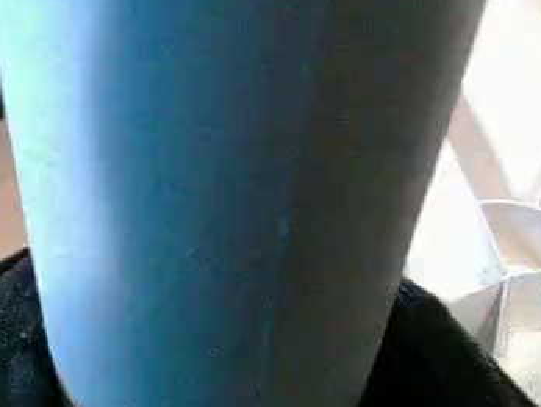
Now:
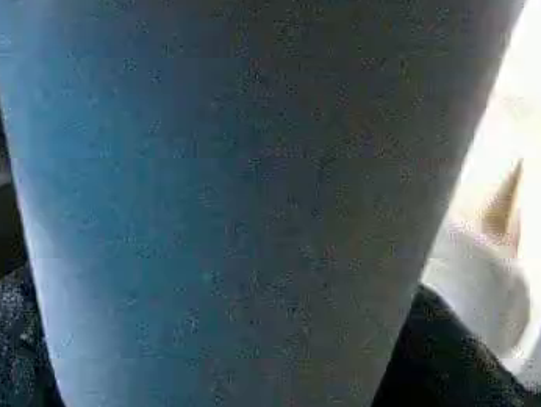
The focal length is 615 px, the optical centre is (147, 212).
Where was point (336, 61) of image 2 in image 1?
on the gripper
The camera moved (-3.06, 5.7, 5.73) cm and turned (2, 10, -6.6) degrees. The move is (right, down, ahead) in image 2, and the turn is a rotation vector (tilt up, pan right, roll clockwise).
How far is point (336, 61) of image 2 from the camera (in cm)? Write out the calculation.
Match in image 1: it moves with the camera, so can't triangulate
Estimated depth ≈ 4.0 cm
